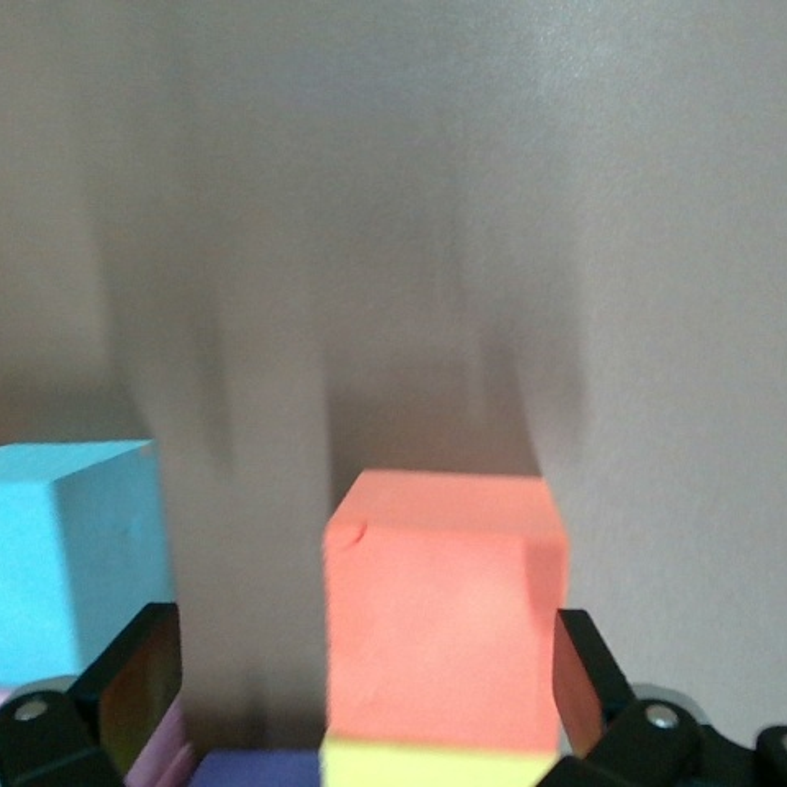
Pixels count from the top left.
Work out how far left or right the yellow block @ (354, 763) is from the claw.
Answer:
4mm left
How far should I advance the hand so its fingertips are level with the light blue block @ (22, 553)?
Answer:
12mm
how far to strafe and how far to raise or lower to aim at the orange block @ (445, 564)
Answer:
20mm right; 21mm up
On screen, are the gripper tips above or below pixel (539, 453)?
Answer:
below
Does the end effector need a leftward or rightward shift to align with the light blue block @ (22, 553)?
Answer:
left
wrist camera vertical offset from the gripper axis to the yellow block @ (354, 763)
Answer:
34mm down
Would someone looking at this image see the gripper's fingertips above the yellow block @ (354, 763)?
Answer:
yes
